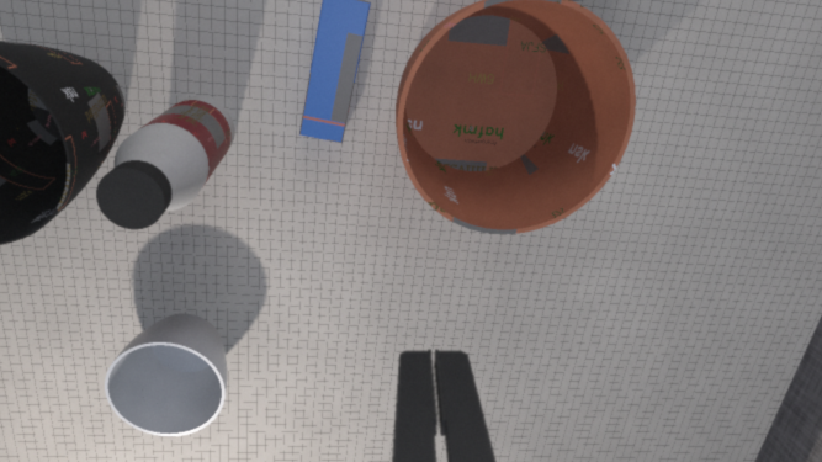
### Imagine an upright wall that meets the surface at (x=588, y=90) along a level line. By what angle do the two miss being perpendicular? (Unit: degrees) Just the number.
82

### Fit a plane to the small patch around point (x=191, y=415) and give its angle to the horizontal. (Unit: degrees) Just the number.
82

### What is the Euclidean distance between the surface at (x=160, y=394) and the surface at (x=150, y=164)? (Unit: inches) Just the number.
10

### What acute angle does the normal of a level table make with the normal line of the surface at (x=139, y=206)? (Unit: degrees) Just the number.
0

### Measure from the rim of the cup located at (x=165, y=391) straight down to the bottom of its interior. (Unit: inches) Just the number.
2

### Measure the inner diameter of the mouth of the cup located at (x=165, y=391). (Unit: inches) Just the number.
3

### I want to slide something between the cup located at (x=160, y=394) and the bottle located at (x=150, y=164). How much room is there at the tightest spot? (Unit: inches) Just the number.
5

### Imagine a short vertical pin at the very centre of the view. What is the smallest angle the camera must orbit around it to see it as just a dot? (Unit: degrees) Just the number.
24

